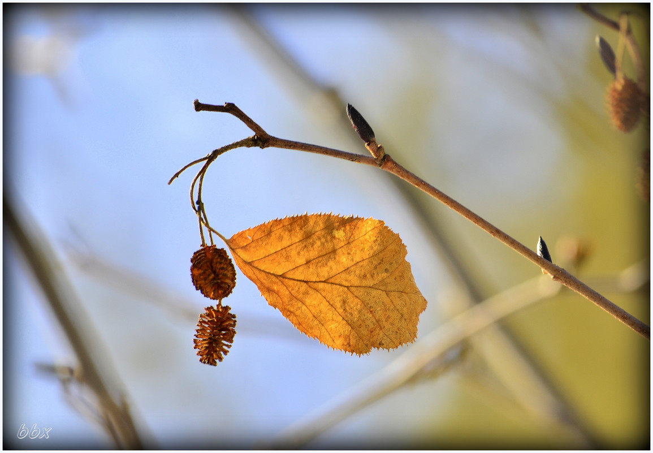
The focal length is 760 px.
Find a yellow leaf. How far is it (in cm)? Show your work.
Location: (334, 279)
Opposite edges: (236, 233), (418, 318)
Size in pixels = √((418 − 236)² + (318 − 233)²) = 201 px
Actual size ≈ 4.6 cm
Depth = focal length × actual size ÷ size in pixels = 760 × 4.6 ÷ 201 = 17.4 cm
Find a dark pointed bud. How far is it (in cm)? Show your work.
Location: (606, 54)
Opposite edges: (597, 34), (615, 74)
Size in pixels = √((615 − 597)² + (74 − 34)²) = 44 px
Actual size ≈ 1.2 cm
Depth = focal length × actual size ÷ size in pixels = 760 × 1.2 ÷ 44 = 20.7 cm
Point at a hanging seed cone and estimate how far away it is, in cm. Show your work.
Location: (215, 334)
Opposite edges: (207, 364), (222, 305)
Size in pixels = √((222 − 207)² + (364 − 305)²) = 61 px
Actual size ≈ 1.4 cm
Depth = focal length × actual size ÷ size in pixels = 760 × 1.4 ÷ 61 = 17.4 cm
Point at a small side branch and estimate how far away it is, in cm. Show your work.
Location: (426, 188)
Opposite edges: (197, 103), (648, 328)
Size in pixels = √((648 − 197)² + (328 − 103)²) = 504 px
Actual size ≈ 10.4 cm
Depth = focal length × actual size ÷ size in pixels = 760 × 10.4 ÷ 504 = 15.7 cm
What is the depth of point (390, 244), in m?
0.173
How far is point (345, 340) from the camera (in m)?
0.173
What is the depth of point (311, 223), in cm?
17.5
